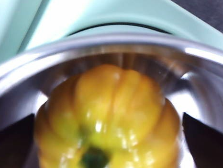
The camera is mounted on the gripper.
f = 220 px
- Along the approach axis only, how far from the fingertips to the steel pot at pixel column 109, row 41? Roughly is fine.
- The steel pot at pixel column 109, row 41 lies ahead of the gripper tips, along the gripper axis, by 31 millimeters.
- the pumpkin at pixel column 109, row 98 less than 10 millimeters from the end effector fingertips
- no
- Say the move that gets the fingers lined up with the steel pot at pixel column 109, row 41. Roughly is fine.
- Aiming the tool tip at the steel pot at pixel column 109, row 41 without moving forward requires 0 millimeters to the left and 37 millimeters up.
